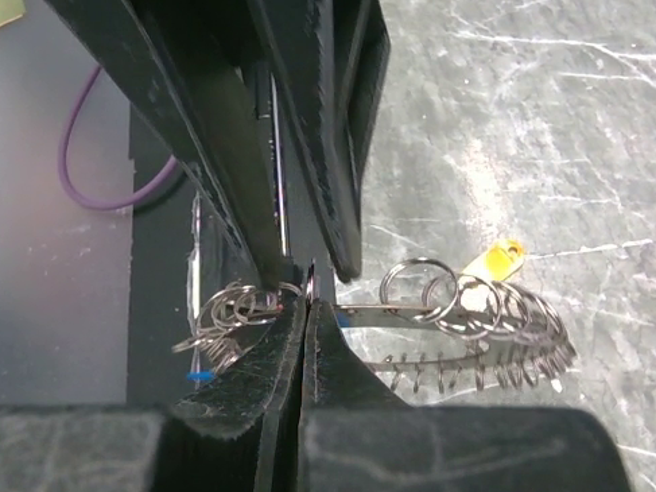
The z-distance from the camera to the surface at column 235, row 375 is 9 cm.
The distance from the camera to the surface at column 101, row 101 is 47 cm.
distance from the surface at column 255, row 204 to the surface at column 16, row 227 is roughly 38 cm
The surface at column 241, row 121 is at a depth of 16 cm.
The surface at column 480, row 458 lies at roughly 3 cm from the camera.
